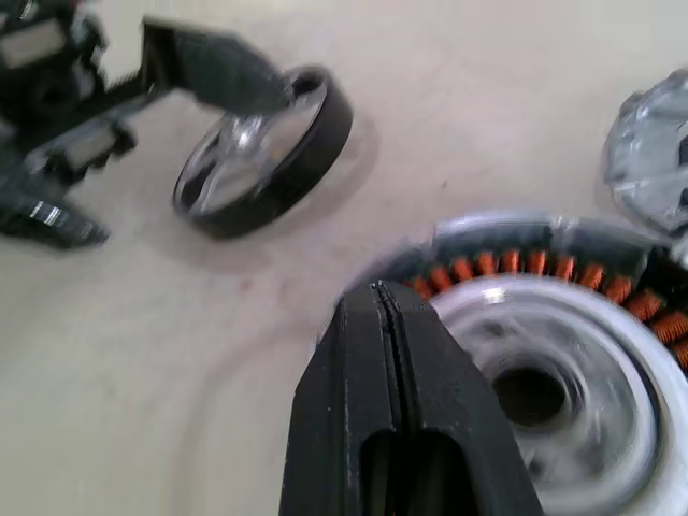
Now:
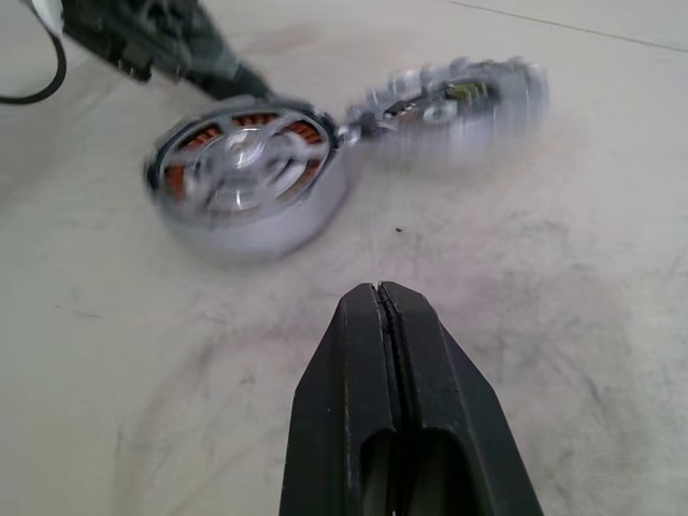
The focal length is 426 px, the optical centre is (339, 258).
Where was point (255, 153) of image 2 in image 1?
moved
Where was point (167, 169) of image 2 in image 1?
moved
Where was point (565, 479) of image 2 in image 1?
out of view
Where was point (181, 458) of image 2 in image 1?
out of view
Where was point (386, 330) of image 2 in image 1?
on the gripper
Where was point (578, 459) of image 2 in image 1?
out of view
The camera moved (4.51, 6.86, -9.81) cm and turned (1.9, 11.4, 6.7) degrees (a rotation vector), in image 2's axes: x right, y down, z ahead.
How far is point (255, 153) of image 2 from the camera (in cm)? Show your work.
Same point in image 1: it moved, so can't triangulate
Depth by eye ~ 18.4 cm
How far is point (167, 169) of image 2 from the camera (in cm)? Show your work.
Same point in image 1: it moved, so can't triangulate
Depth by eye ~ 18.9 cm
